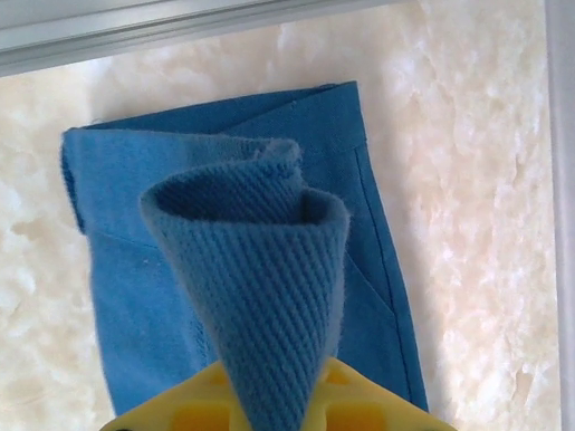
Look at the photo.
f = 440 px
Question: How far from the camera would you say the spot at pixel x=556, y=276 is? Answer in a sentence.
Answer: In this image, the depth of the spot at pixel x=556, y=276 is roughly 43.2cm.

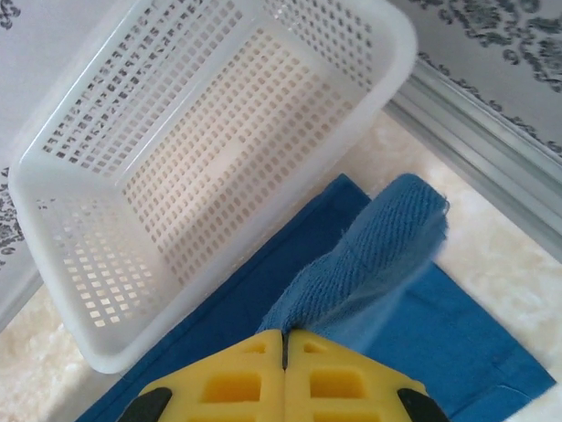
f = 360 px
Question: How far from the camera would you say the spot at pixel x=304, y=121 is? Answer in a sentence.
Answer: In this image, the depth of the spot at pixel x=304, y=121 is roughly 35.6cm.

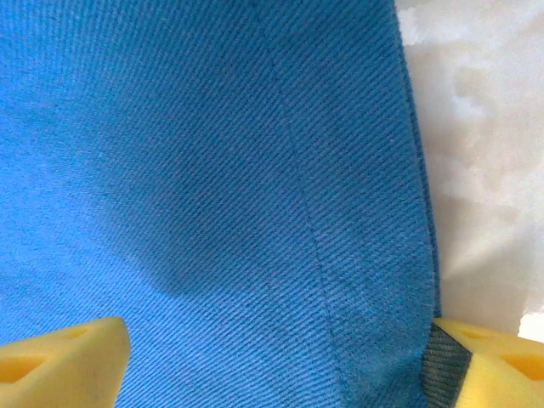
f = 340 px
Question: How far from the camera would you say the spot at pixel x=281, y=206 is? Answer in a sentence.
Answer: In this image, the depth of the spot at pixel x=281, y=206 is roughly 8.9cm.

